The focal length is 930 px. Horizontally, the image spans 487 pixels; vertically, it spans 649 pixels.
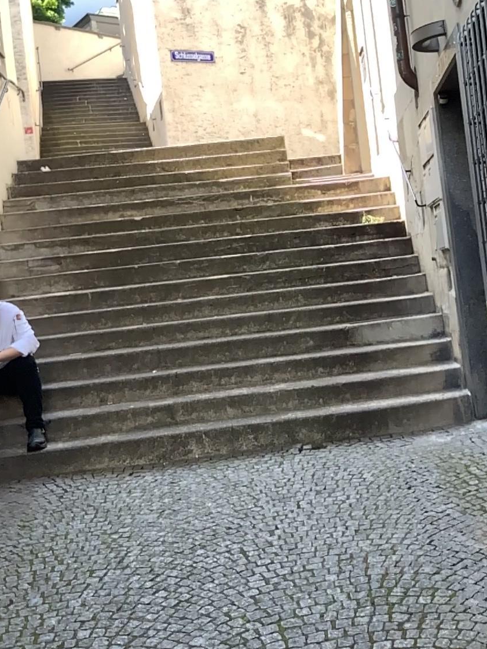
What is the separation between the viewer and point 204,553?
13.2ft

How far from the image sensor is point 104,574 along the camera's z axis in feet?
12.8

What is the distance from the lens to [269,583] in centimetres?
358

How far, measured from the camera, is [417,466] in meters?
4.92

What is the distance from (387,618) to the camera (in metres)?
3.12
